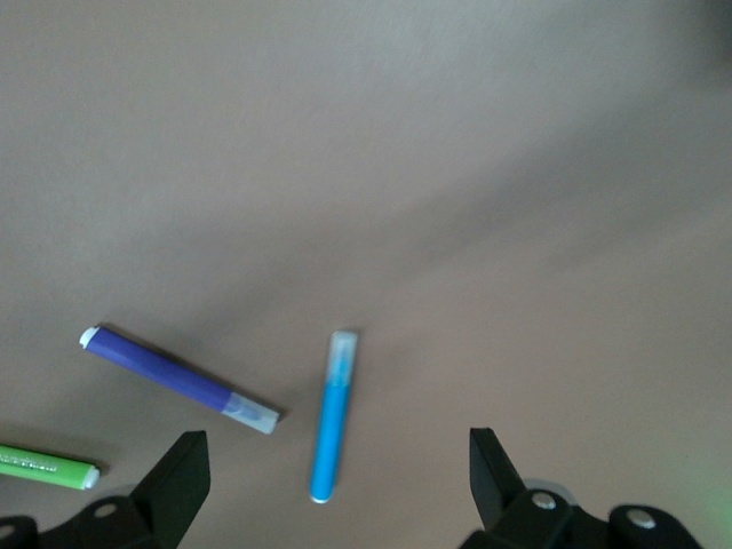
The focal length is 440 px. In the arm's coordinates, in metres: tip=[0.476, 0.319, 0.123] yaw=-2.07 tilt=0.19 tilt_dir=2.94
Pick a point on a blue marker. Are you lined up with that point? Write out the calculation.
Blue marker: at (341, 355)
Spot straight below the gripper: (338, 311)
Error right in the picture ≈ 0.002 m
Error up in the picture ≈ -0.029 m
Picture right, in the arm's axes = (cos(yaw), sin(yaw)) = (cos(-2.07), sin(-2.07)) = (-0.479, -0.878)
Picture up, in the arm's axes = (-sin(yaw), cos(yaw)) = (0.878, -0.479)
Move = error right × picture right + error up × picture up = 0.002 × (-0.479, -0.878) + (-0.029) × (0.878, -0.479) = (-0.026, 0.012) m
New position = tip + move = (0.476, 0.319) + (-0.026, 0.012) = (0.450, 0.331) m
Distance to move = √((-0.026)² + 0.012²) = 0.029 m
Lined up (within 0.02 m)? 0.029 ≥ 0.02, so no
